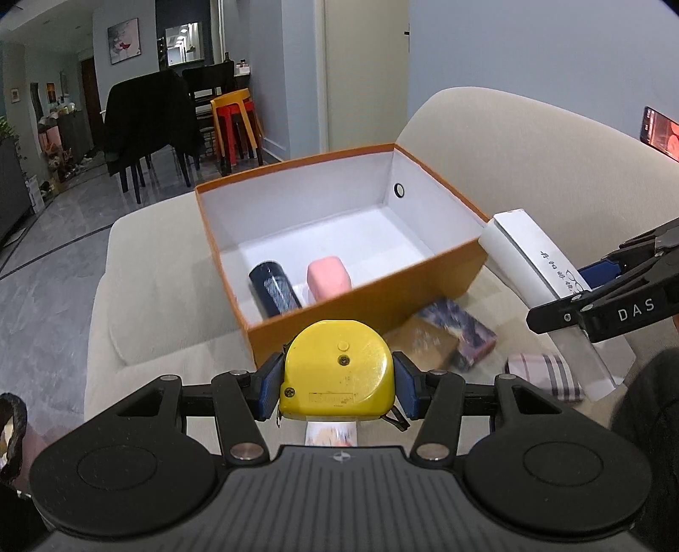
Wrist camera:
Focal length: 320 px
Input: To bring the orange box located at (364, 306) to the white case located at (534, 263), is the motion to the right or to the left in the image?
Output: right
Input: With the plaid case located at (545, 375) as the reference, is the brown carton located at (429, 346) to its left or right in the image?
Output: left
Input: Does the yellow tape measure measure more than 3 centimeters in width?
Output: yes
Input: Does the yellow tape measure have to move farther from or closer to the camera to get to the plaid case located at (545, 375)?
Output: farther
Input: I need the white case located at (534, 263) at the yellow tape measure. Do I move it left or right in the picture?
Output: left
